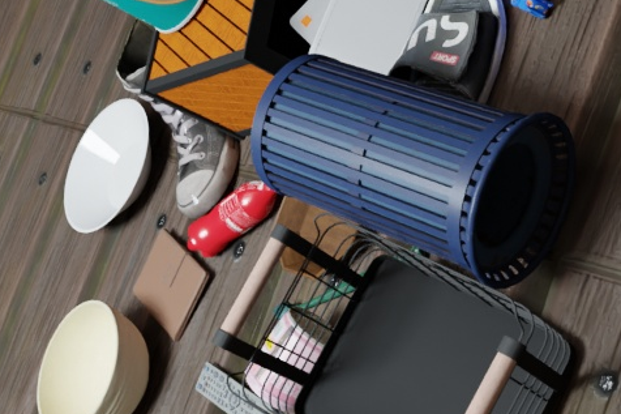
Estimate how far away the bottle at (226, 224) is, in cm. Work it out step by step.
Edge pixels: (190, 250), (271, 188)
True size parallel to the image plane ≈ 10.7 cm
Apparent size = √((271 − 190)² + (250 − 188)²) = 102 px
Focal length ≈ 1200 px
Distance from the camera = focal length × true size / apparent size = 1200 × 10.7 / 102 = 125.9 cm
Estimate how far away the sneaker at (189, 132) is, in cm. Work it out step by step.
Edge pixels: (137, 23), (218, 202)
True size parallel to the image plane ≈ 22.1 cm
Apparent size = √((218 − 137)² + (202 − 23)²) = 196 px
Distance from the camera = focal length × true size / apparent size = 1200 × 22.1 / 196 = 135.3 cm
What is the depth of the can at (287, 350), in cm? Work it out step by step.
Edge pixels: (309, 332), (264, 404)
True size parallel to the image plane ≈ 7.8 cm
Apparent size = √((309 − 264)² + (404 − 332)²) = 85 px
Distance from the camera = focal length × true size / apparent size = 1200 × 7.8 / 85 = 110.1 cm
